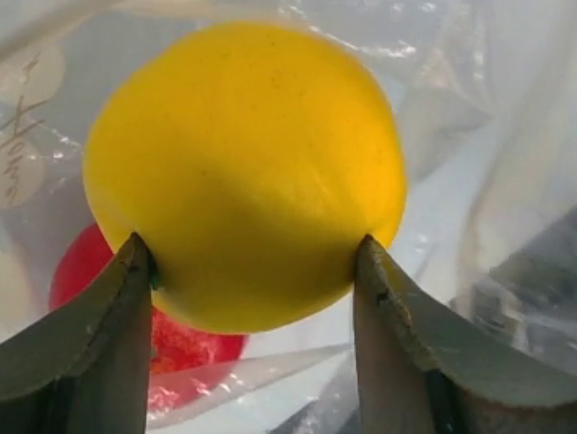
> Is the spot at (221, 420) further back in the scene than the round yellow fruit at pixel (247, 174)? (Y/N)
Y
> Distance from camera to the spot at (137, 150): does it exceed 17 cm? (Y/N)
N
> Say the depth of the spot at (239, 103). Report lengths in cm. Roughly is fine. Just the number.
13
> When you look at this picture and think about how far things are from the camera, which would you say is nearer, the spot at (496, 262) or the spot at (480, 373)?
spot at (480, 373)
